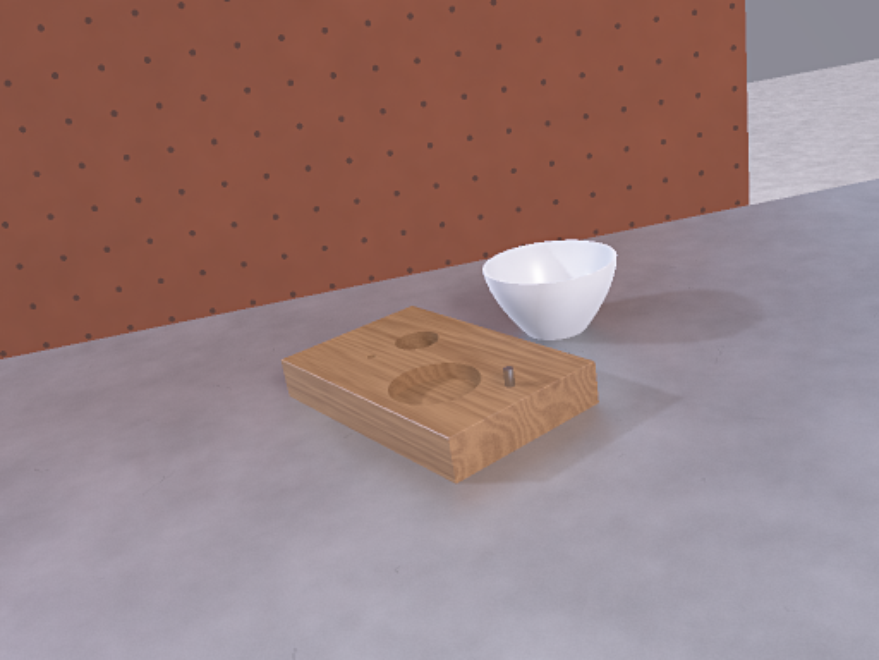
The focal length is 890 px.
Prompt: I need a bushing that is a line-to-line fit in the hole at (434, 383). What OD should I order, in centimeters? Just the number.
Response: 5.0

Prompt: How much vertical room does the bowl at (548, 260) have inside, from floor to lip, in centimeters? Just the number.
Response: 4.1

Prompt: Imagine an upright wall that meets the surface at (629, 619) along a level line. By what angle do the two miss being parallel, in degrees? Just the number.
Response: 90

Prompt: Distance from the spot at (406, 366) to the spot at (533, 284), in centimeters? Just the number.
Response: 9.3

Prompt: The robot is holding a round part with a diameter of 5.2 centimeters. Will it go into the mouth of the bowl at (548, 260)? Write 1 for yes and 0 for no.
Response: 1

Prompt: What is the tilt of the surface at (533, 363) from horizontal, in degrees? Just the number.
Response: 0

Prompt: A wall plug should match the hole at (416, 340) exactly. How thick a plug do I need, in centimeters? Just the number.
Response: 2.7

